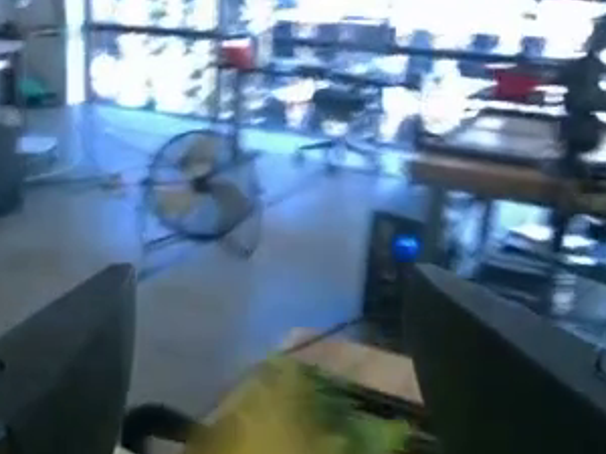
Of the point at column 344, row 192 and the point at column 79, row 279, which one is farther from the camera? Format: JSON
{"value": "point at column 344, row 192"}
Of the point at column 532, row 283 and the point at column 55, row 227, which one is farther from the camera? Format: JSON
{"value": "point at column 55, row 227"}
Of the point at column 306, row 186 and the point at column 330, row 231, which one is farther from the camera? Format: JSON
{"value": "point at column 306, row 186"}
